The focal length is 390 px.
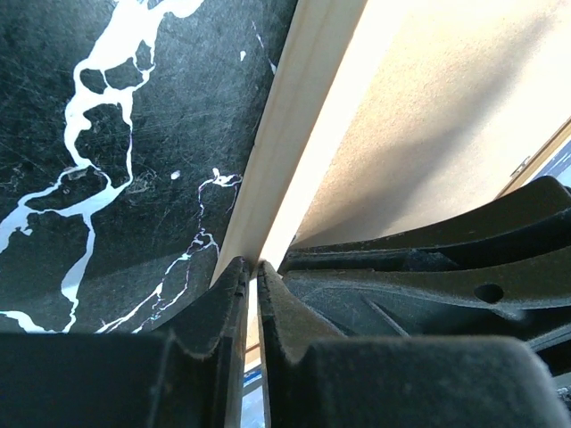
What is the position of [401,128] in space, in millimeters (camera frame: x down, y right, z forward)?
(-38, 51, 174)

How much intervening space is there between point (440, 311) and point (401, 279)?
0.070ft

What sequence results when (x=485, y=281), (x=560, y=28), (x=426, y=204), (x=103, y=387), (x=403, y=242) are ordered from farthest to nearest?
(x=426, y=204) → (x=560, y=28) → (x=403, y=242) → (x=485, y=281) → (x=103, y=387)

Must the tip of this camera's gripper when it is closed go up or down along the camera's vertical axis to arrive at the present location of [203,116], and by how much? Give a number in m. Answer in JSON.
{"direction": "up", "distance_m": 0.046}

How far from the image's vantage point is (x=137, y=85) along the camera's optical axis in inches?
3.35

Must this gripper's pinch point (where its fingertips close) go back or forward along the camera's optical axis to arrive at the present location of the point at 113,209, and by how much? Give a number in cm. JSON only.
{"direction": "back", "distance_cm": 4.2}

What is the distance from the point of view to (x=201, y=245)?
148 millimetres

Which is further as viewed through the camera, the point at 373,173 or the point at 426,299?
the point at 373,173

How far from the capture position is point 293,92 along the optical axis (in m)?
0.112

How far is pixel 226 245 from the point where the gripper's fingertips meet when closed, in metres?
0.015

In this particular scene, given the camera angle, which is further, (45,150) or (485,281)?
(485,281)

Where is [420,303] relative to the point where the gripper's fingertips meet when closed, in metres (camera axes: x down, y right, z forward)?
(0.017, 0.068, 0.011)

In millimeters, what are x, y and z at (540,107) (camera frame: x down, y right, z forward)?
(-72, 172, 273)

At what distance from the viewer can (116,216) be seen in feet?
0.359

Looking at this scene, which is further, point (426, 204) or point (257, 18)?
point (426, 204)

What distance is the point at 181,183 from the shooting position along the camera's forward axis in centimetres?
11.7

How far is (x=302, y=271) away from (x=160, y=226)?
0.072m

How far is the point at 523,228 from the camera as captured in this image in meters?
0.160

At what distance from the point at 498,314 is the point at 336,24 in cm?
12.3

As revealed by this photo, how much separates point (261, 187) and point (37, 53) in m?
0.078

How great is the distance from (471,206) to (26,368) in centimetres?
37.1

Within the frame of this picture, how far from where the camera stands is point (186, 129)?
0.339ft

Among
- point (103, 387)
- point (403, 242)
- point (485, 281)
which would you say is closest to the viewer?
point (103, 387)

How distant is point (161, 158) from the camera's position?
105 millimetres

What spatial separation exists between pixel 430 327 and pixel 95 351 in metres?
0.161

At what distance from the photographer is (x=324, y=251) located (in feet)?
0.572

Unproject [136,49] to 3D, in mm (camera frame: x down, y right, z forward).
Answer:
(-35, -31, 79)
